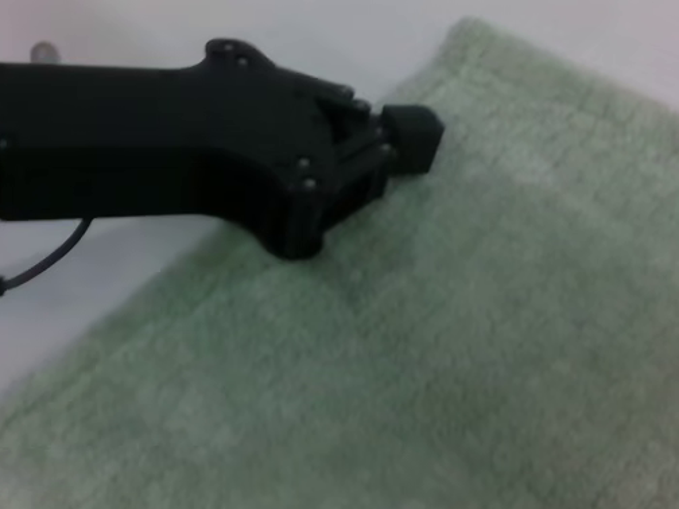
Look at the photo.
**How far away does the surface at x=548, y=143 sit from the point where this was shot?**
Somewhere near 28 centimeters.

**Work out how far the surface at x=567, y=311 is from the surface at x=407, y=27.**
Roughly 15 centimeters.

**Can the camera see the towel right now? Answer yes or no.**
yes

